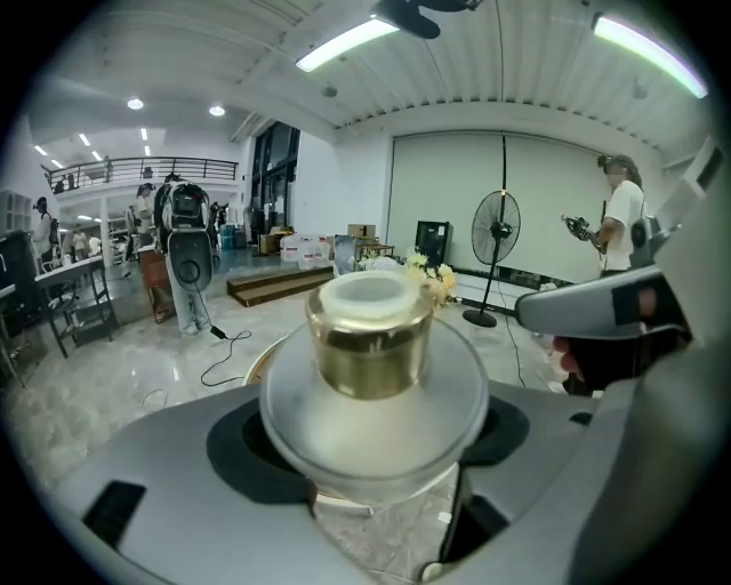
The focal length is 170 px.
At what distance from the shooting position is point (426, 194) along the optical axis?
7.783ft

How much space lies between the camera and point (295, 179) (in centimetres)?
406.4

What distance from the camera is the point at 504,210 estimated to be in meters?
1.37

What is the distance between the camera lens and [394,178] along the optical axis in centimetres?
257.5

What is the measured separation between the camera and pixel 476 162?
184.9 centimetres

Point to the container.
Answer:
[371, 344]

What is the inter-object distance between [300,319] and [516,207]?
2.33 m

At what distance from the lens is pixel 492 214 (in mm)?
1483

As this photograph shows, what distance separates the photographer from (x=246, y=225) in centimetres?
524.7

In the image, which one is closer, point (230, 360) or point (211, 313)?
point (230, 360)

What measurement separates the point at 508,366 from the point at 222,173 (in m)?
9.15

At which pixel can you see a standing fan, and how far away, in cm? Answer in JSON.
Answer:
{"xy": [492, 227], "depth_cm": 151.0}

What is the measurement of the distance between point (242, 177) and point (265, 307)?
656.8cm

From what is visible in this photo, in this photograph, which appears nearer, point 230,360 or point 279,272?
point 230,360

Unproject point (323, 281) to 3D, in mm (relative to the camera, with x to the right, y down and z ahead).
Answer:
(-651, -122, 2611)

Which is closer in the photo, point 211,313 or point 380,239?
point 211,313

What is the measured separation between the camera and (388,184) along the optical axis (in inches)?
102.16

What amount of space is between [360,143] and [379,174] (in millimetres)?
768

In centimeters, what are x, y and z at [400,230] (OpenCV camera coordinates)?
(57.1, -98.7, 274.2)
